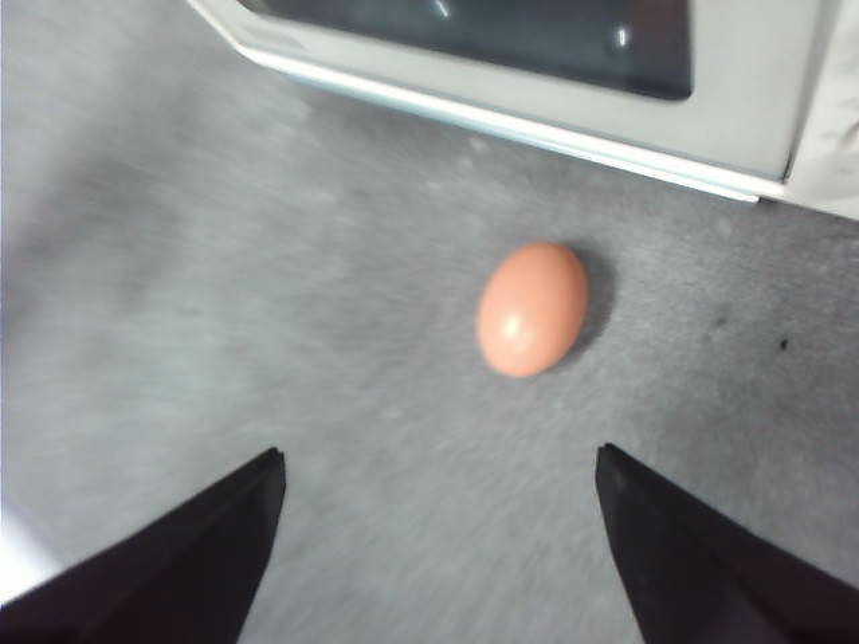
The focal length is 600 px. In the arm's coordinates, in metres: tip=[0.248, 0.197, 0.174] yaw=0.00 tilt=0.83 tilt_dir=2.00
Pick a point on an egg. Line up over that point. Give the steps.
Egg: at (532, 309)
Spot straight below the gripper: (586, 508)
Gap right in the picture ≈ -0.009 m
Gap up in the picture ≈ 0.075 m
Picture right, in the arm's axes = (cos(yaw), sin(yaw)) = (cos(0.00), sin(0.00)) = (1.000, 0.000)
Picture up, in the arm's axes = (-sin(yaw), cos(yaw)) = (0.000, 1.000)
Move = gap right × picture right + gap up × picture up = -0.009 × (1.000, 0.000) + 0.075 × (0.000, 1.000) = (-0.009, 0.075) m
Target = tip + move = (0.248, 0.197) + (-0.009, 0.075) = (0.239, 0.272) m
Length of the move = √((-0.009)² + 0.075²) = 0.076 m
Lined up to begin with (within 0.02 m)? 0.076 ≥ 0.02, so no
